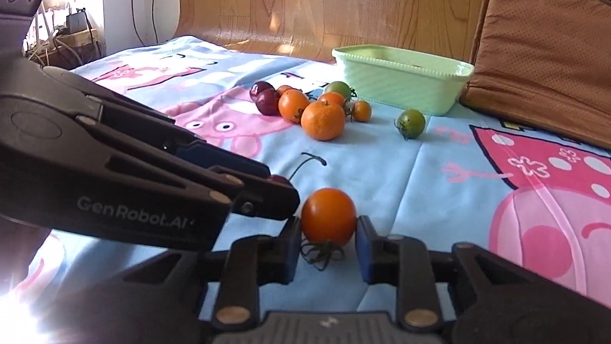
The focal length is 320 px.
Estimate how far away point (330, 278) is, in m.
0.149
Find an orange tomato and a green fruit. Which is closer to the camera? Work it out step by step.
Orange tomato: pixel (328, 214), depth ≈ 13.9 cm
Green fruit: pixel (411, 123), depth ≈ 28.1 cm
Compare the depths: 13.9 < 28.1
Answer: orange tomato
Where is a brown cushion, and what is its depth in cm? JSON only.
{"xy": [563, 61], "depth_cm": 41.1}
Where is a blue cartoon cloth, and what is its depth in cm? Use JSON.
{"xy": [575, 212], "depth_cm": 19.1}
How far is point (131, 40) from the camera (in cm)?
73.8
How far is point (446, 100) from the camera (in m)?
0.341
